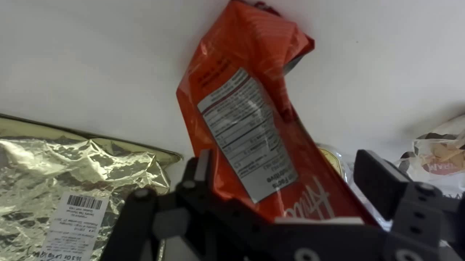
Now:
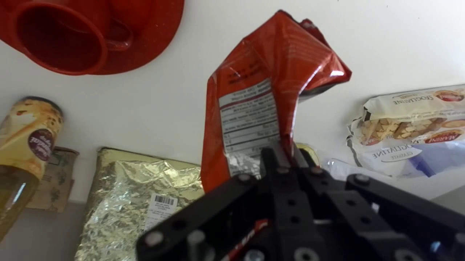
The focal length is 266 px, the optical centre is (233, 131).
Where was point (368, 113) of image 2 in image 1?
out of view
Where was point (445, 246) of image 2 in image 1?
on the gripper
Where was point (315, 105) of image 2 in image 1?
[367, 98]
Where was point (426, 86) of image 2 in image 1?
out of view
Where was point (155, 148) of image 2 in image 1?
[69, 121]
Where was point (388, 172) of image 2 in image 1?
hidden
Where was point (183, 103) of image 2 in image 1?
[87, 61]
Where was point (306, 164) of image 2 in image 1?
on the gripper
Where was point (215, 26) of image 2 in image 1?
out of view
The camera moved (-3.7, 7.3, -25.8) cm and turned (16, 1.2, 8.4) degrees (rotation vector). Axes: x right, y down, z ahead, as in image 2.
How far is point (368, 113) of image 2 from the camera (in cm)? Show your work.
In image 1: out of view, so can't triangulate
Depth by eye ≈ 48.9 cm
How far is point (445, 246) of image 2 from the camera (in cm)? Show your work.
In image 1: it moves with the camera, so can't triangulate
Depth by eye ≈ 9.4 cm
